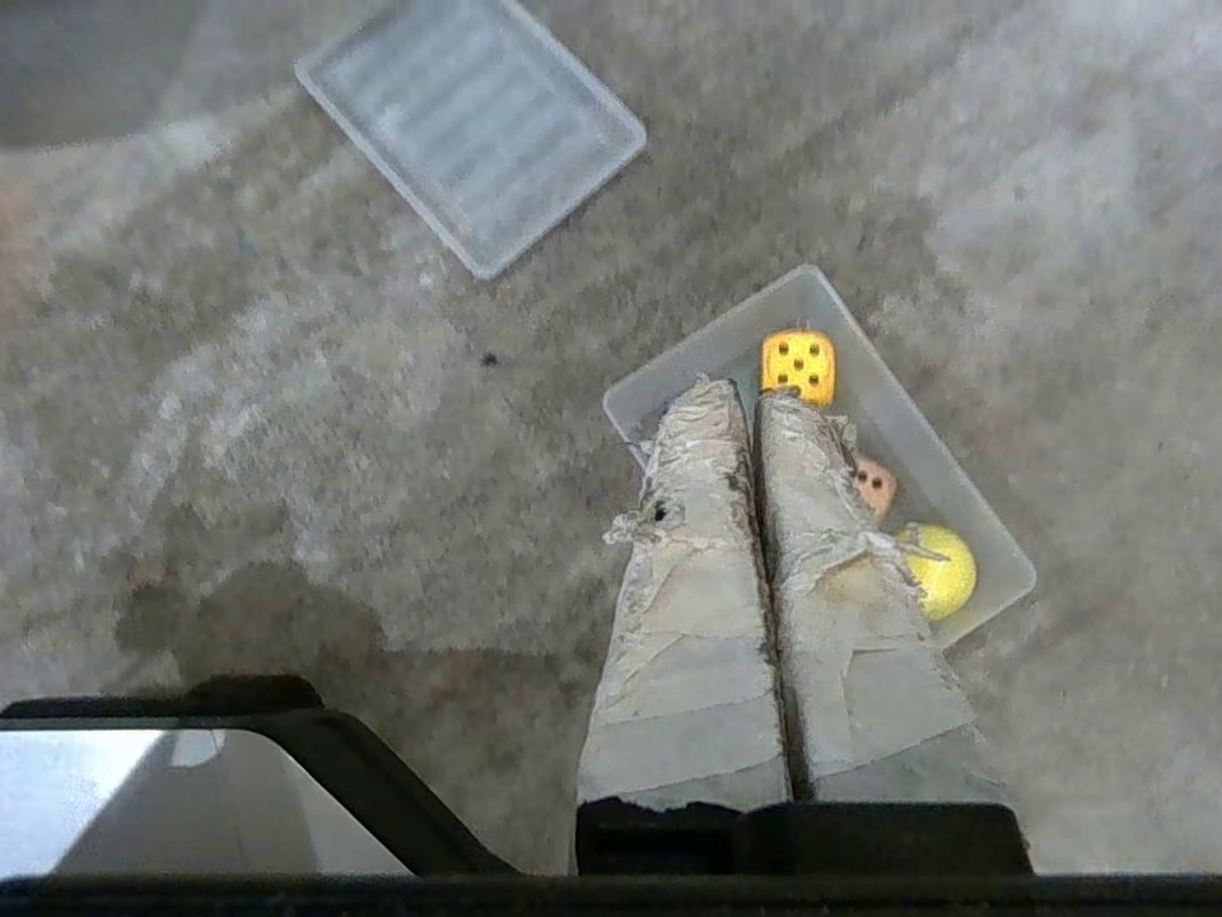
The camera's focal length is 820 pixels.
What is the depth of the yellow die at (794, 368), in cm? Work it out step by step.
Actual size ≈ 5.1 cm
Edge pixels: (763, 368), (834, 368)
Apparent size = 834 - 763 = 71 px
Distance from the camera = focal length · actual size / apparent size = 820 · 5.1 / 71 = 58.9 cm
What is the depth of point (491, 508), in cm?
64.3
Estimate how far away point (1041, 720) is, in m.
0.593
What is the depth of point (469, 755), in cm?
61.3
